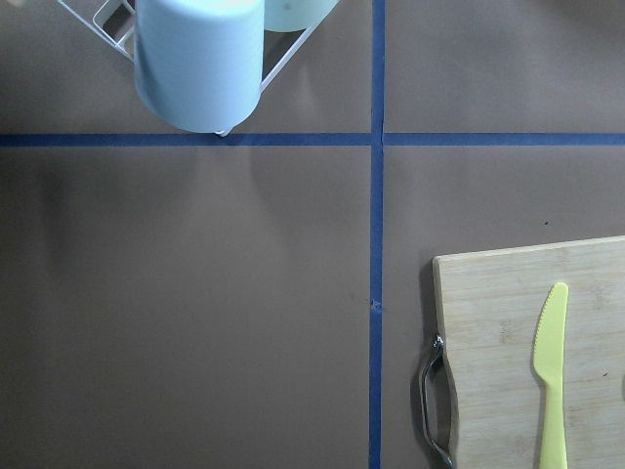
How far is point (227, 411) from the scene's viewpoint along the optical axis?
37.0 centimetres

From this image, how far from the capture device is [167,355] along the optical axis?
36.8 cm

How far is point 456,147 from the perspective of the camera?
36.1cm

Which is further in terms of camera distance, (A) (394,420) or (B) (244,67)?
(A) (394,420)

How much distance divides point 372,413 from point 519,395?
11.6cm

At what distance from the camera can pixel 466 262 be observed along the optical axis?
0.354 m

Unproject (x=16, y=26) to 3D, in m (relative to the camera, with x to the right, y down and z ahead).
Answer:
(-0.234, -0.166, 0.355)

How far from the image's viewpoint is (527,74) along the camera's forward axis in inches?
14.10

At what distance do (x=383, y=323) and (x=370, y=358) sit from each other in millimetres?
30

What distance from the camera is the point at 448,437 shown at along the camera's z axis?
37.2cm

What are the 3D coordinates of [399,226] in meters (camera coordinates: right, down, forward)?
(0.070, -0.009, 0.364)

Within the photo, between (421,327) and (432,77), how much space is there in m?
0.199

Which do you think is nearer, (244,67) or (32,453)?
(244,67)

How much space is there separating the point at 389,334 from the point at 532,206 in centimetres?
15.4

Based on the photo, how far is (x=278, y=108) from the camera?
0.360 meters

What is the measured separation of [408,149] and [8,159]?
0.319 meters

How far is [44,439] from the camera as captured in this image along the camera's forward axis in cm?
37.0

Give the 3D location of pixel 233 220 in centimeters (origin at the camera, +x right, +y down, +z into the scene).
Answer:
(-6.3, -1.3, 36.3)

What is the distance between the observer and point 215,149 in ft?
1.184

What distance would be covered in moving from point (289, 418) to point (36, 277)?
234 millimetres
